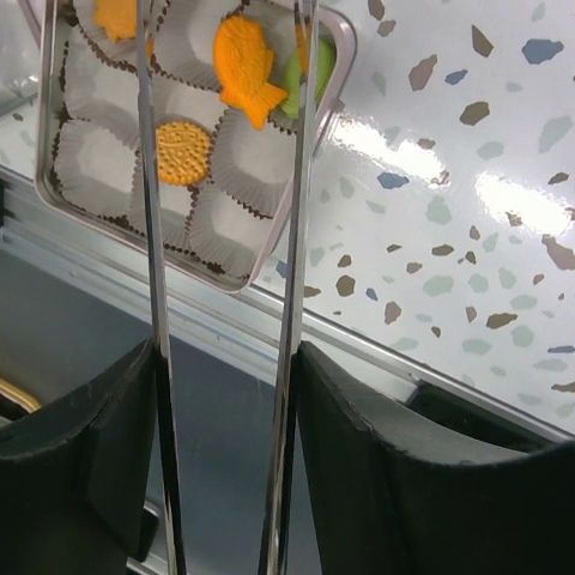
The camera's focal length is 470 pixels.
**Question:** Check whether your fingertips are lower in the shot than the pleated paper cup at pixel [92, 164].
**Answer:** yes

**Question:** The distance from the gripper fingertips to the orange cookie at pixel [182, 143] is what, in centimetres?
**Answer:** 21.5 cm

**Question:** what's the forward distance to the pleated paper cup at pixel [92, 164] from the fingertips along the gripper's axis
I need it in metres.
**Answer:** 0.245 m

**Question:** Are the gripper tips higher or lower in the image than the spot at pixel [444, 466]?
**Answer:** higher

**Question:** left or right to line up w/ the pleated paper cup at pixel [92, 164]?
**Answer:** left

